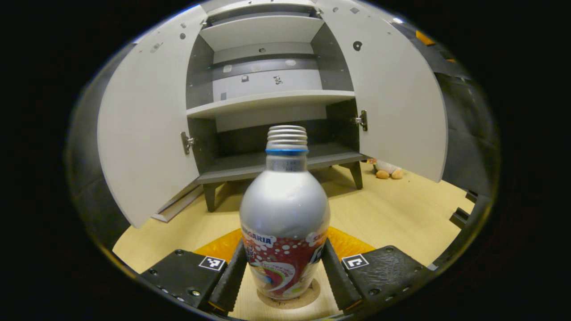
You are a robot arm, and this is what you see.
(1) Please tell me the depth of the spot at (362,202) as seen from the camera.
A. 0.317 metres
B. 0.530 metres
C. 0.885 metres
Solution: A.
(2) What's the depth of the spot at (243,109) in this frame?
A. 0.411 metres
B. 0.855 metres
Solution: A.
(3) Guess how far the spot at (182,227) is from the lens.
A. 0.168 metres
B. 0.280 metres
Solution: B.
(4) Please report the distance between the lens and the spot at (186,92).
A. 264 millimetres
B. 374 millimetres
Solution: A.
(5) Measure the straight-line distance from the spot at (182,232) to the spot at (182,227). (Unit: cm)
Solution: 2.6 centimetres
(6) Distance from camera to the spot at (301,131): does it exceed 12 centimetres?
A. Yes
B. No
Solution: B.
